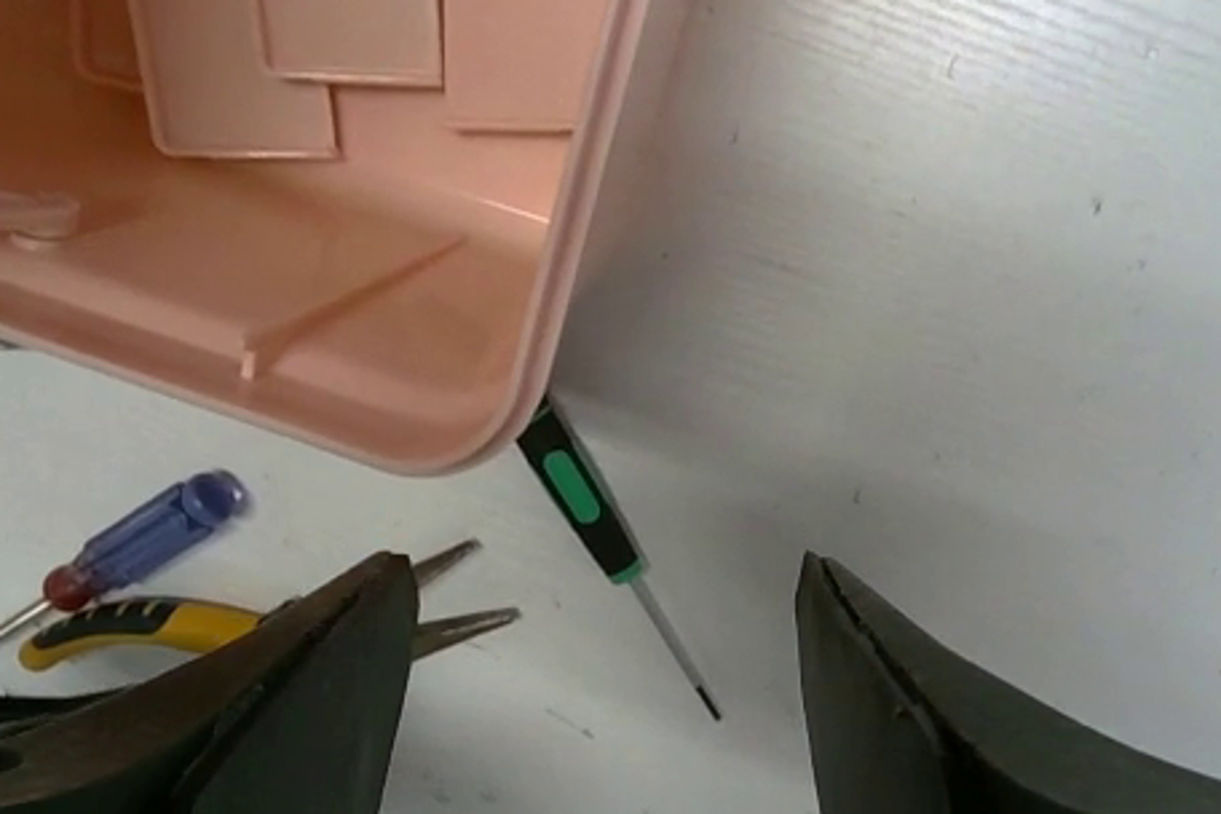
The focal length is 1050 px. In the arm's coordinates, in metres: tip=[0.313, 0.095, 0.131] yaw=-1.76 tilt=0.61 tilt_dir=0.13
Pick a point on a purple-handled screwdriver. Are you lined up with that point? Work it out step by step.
Purple-handled screwdriver: at (194, 507)
Where the gripper would land if lowered straight down: (728, 384)
Offset right in the picture ~ -0.151 m
Offset up in the picture ~ -0.043 m
Picture right, in the arm's axes = (cos(yaw), sin(yaw)) = (cos(-1.76), sin(-1.76)) = (-0.188, -0.982)
Picture up, in the arm's axes = (-sin(yaw), cos(yaw)) = (0.982, -0.188)
Move = offset right * picture right + offset up * picture up = -0.151 * (-0.188, -0.982) + (-0.043) * (0.982, -0.188) = (-0.014, 0.156) m
Target = tip + move = (0.313, 0.095) + (-0.014, 0.156) = (0.299, 0.251) m
Length of the move = sqrt((-0.014)**2 + 0.156**2) = 0.157 m
Lined up (within 0.02 m)? 0.157 >= 0.02, so no
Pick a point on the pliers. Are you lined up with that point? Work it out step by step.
Pliers: at (127, 622)
Where the gripper would land if lowered straight down: (728, 384)
Offset right in the picture ~ -0.179 m
Offset up in the picture ~ -0.082 m
Picture right, in the arm's axes = (cos(yaw), sin(yaw)) = (cos(-1.76), sin(-1.76)) = (-0.188, -0.982)
Picture up, in the arm's axes = (-sin(yaw), cos(yaw)) = (0.982, -0.188)
Move = offset right * picture right + offset up * picture up = -0.179 * (-0.188, -0.982) + (-0.082) * (0.982, -0.188) = (-0.047, 0.191) m
Target = tip + move = (0.313, 0.095) + (-0.047, 0.191) = (0.266, 0.286) m
Length of the move = sqrt((-0.047)**2 + 0.191**2) = 0.197 m
Lined up (within 0.02 m)? 0.197 >= 0.02, so no
